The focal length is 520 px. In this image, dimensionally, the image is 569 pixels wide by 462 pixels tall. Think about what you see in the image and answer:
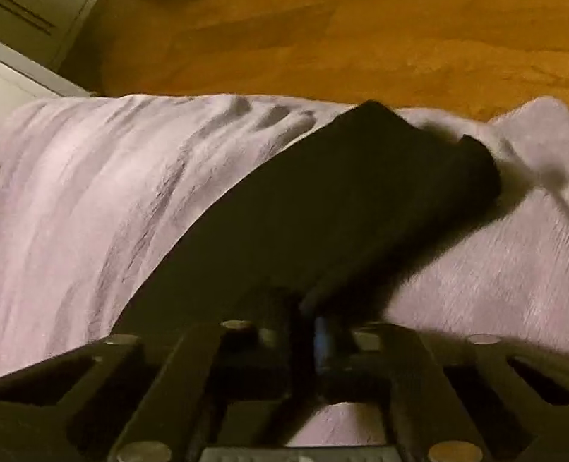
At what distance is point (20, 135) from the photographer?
682 mm

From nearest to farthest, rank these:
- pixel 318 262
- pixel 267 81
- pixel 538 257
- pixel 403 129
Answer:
pixel 538 257 < pixel 318 262 < pixel 403 129 < pixel 267 81

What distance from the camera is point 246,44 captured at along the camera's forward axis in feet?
4.72

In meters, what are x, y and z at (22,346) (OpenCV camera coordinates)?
(-0.190, 0.088, 0.345)

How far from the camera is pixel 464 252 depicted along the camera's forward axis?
0.464 feet

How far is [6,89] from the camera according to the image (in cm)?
186.6

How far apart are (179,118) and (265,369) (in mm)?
263

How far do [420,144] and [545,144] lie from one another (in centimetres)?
4.2

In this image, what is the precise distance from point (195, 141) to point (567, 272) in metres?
0.22

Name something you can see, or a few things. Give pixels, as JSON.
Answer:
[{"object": "black sleeve", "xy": [365, 208]}]

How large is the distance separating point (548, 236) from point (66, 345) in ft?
0.84

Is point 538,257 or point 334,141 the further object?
point 334,141

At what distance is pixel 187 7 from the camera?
1898 millimetres

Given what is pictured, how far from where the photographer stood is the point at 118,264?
0.27 m

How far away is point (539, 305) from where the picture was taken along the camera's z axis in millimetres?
120

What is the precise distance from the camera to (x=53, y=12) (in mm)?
3224

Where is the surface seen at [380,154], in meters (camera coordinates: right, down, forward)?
(0.033, -0.026, 0.179)

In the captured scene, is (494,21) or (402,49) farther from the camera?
(402,49)
